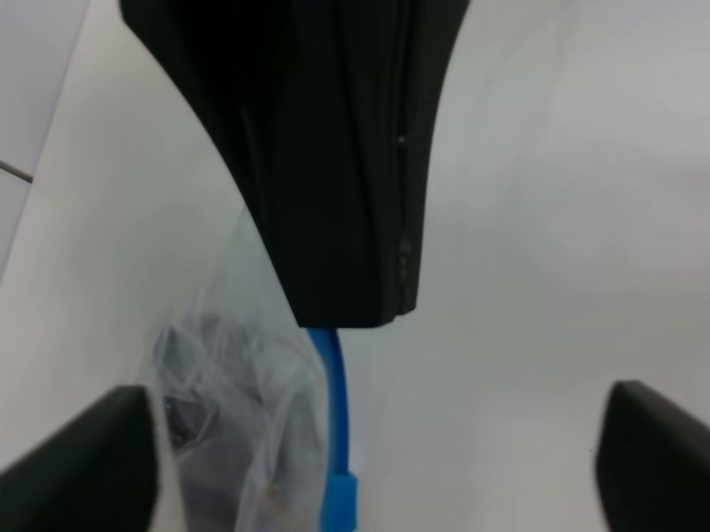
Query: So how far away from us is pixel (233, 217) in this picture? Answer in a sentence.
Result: The distance from the camera to pixel (233, 217) is 34.5cm.
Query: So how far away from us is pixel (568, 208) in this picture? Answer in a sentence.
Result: The distance from the camera to pixel (568, 208) is 26.0cm.
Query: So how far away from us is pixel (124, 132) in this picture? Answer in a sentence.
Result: The distance from the camera to pixel (124, 132) is 40.6cm.
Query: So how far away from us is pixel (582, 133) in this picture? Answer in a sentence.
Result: The distance from the camera to pixel (582, 133) is 26.8cm.
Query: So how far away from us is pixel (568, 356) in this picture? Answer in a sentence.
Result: The distance from the camera to pixel (568, 356) is 24.1cm.
